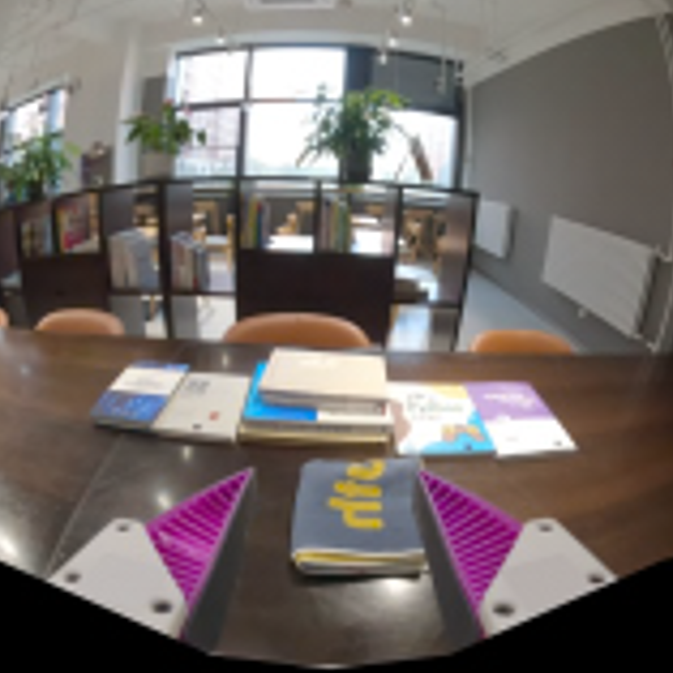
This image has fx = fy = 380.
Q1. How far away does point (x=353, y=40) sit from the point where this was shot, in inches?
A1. 179.5 in.

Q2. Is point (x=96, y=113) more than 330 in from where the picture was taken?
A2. No.

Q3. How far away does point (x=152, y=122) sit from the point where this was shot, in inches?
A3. 62.3 in.

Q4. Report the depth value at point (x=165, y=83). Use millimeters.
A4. 4780 mm.

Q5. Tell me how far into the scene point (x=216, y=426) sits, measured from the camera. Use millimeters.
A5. 639 mm.

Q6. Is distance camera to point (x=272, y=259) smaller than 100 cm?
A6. No.

